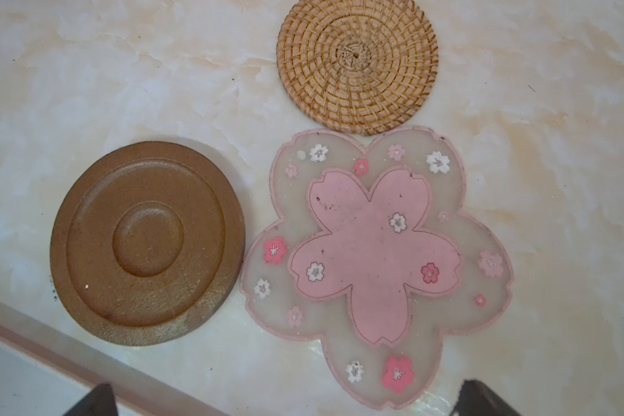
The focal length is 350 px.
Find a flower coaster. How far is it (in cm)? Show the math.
Position in the image: (375, 270)
Endpoints: (277, 155), (454, 334)
Apparent size = √((454 - 277)² + (334 - 155)²) = 252 px
Physical size ≈ 14.1 cm
Distance from the camera = focal length × physical size / apparent size = 350 × 14.1 / 252 = 19.6 cm
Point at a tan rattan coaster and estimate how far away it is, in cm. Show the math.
Position in the image: (357, 40)
Endpoints: (277, 44), (436, 66)
Apparent size = √((436 - 277)² + (66 - 44)²) = 161 px
Physical size ≈ 10.8 cm
Distance from the camera = focal length × physical size / apparent size = 350 × 10.8 / 161 = 23.5 cm
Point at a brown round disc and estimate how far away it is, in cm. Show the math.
Position in the image: (147, 237)
Endpoints: (51, 243), (244, 243)
Apparent size = 244 - 51 = 193 px
Physical size ≈ 11.0 cm
Distance from the camera = focal length × physical size / apparent size = 350 × 11.0 / 193 = 19.9 cm
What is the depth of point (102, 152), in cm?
22.6
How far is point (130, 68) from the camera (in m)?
0.241
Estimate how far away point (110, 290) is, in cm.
19.8
